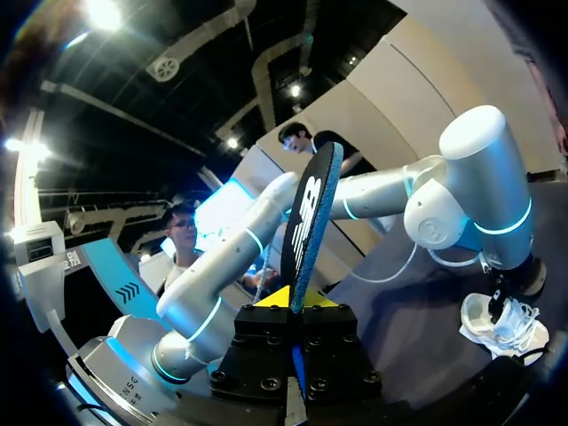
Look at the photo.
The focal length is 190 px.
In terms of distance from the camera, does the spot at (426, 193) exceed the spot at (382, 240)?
No.
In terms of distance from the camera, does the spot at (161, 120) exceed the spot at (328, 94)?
Yes.
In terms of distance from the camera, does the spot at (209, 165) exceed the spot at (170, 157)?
Yes.
